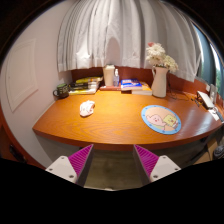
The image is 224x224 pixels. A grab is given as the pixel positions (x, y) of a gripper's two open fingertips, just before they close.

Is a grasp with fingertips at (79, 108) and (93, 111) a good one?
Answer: Yes

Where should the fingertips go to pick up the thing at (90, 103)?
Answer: [[79, 109], [94, 109]]

